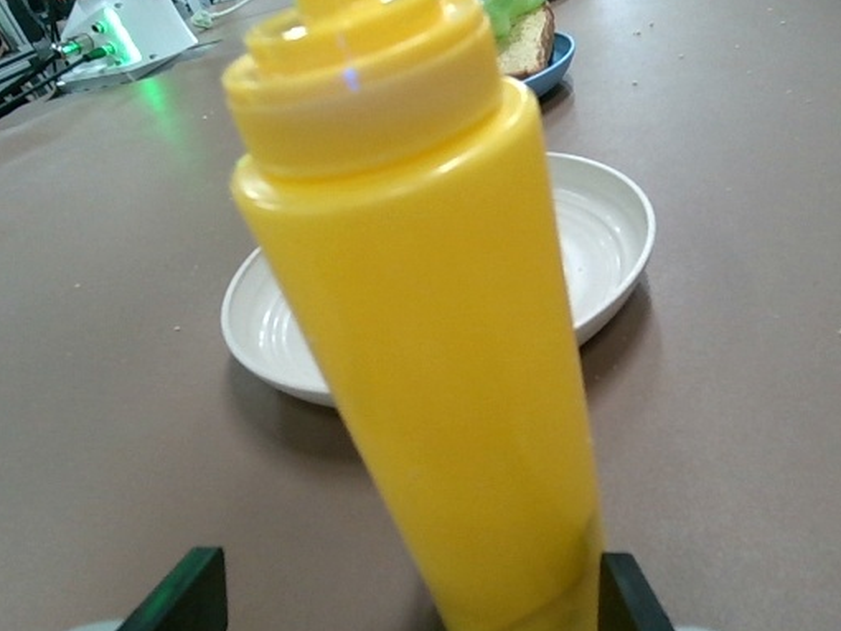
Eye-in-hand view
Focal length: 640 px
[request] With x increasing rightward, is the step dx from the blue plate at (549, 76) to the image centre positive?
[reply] no
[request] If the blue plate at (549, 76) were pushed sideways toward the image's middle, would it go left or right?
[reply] left
